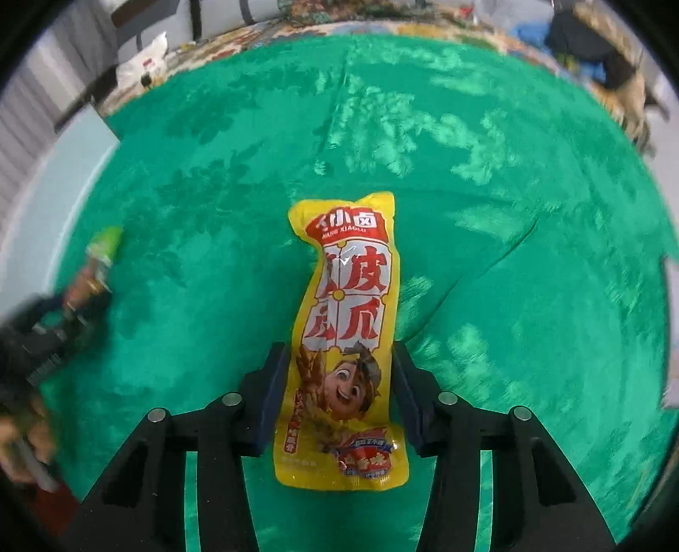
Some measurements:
How far is the yellow snack packet at (348, 340) from me, looking through this camera in cm?
10.9

please estimate depth for the spot at pixel (543, 423)
Report lengths in cm.
9.7

How far is the spot at pixel (462, 373) from where the picture was taken in cm?
11.5

nearer the camera? the spot at pixel (382, 487) or the spot at pixel (123, 357)
spot at pixel (382, 487)

Can you tell how far the spot at pixel (286, 470) is from the camera in cm?
10.5

Can you tell me whether the spot at pixel (227, 278) or the spot at pixel (438, 389) is closer to the camera?
spot at pixel (438, 389)

distance from the spot at pixel (462, 373) to the yellow snack packet at (348, 340) in cm?
6.1

Say how far the spot at pixel (382, 487) is from the spot at pixel (286, 470). Report lengths in cm.
4.7

